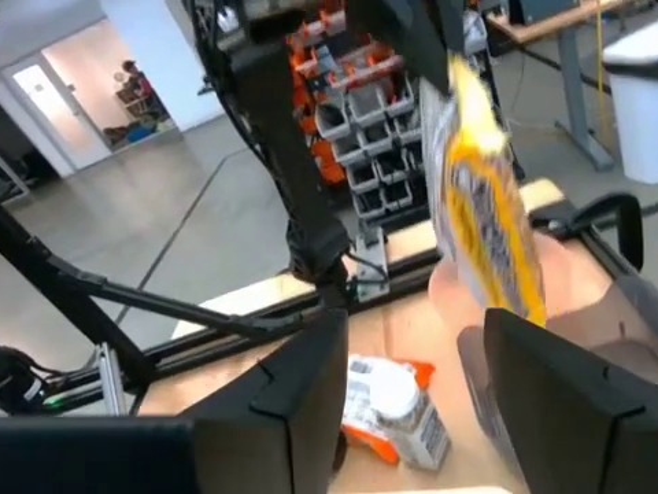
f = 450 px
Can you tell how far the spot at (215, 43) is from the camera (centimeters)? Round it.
43
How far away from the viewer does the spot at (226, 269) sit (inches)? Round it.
111
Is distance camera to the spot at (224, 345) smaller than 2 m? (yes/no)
Yes.
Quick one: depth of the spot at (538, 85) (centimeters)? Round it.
316
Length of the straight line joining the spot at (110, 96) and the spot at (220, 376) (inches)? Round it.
231
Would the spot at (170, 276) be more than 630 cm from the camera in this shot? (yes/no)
No.
